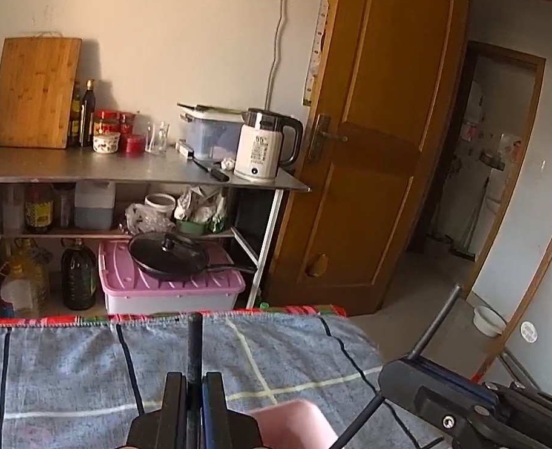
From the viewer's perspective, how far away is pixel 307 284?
172.5cm

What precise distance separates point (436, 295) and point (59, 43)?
2.769 m

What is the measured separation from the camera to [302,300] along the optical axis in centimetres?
176.4

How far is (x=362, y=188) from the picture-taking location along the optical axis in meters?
1.623

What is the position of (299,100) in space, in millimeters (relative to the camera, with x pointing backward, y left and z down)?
(-1715, -132, -592)

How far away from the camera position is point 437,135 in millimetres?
1716

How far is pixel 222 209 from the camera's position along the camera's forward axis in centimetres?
158.0

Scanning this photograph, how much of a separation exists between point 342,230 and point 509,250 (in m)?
1.645

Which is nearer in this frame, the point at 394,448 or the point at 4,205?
the point at 394,448

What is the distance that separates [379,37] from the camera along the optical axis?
52.71 inches

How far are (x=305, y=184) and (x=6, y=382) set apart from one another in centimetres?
127.7

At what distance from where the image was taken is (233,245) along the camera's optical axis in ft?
5.323

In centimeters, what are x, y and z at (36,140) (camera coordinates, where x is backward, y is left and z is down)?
(-116.3, 86.5, -35.4)

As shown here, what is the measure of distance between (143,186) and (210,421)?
156.5cm

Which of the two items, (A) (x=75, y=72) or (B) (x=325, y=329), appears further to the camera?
(A) (x=75, y=72)

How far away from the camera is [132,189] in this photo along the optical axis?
149.7cm

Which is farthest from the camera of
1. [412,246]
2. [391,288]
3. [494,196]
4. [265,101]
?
[494,196]

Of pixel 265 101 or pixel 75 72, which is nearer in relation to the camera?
pixel 75 72

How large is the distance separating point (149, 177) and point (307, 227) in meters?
0.727

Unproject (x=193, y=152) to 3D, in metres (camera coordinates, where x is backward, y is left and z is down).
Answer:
(-1.397, 0.308, -0.283)

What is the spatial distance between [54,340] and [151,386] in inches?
5.88

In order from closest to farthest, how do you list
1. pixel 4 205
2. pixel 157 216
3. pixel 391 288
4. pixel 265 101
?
pixel 4 205 → pixel 157 216 → pixel 265 101 → pixel 391 288

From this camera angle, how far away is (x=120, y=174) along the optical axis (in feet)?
3.465
